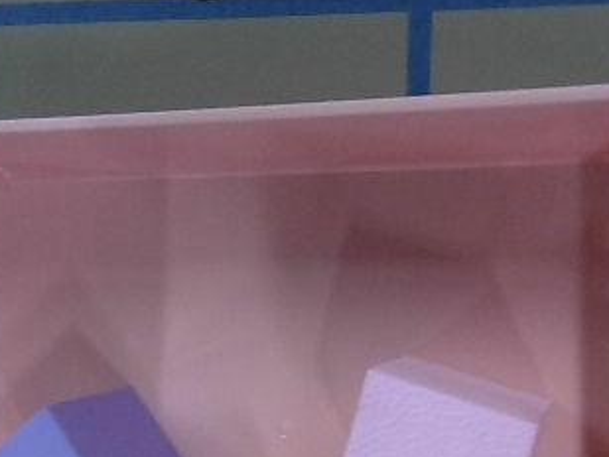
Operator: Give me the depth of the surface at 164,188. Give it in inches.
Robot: 16.2 inches.
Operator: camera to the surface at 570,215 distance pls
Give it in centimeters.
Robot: 35.0 centimeters.
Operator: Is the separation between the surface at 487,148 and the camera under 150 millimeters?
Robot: No.
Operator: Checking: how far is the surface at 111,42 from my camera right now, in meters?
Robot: 0.426 meters.
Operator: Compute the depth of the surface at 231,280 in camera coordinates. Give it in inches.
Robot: 15.7 inches.
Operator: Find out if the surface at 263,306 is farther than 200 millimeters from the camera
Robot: Yes.
